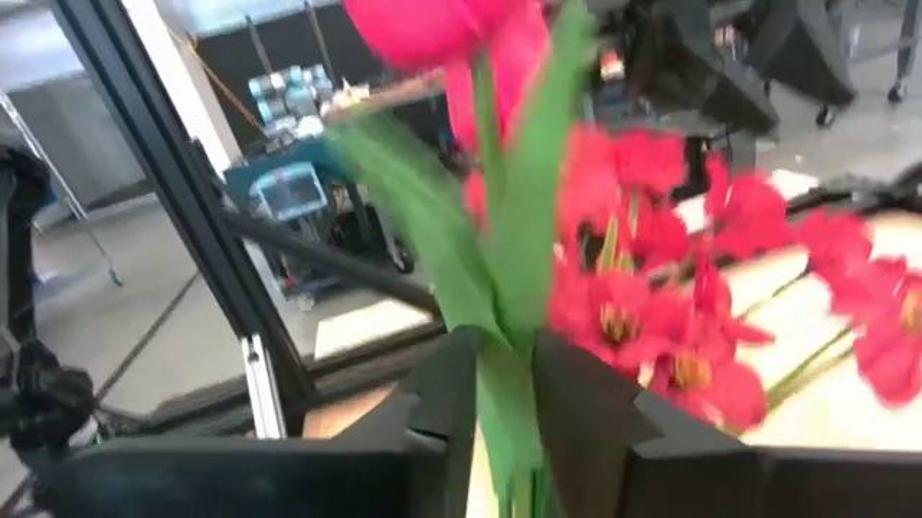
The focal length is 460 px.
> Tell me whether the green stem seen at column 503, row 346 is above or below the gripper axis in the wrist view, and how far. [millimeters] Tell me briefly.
That's 2 mm down, gripper frame.
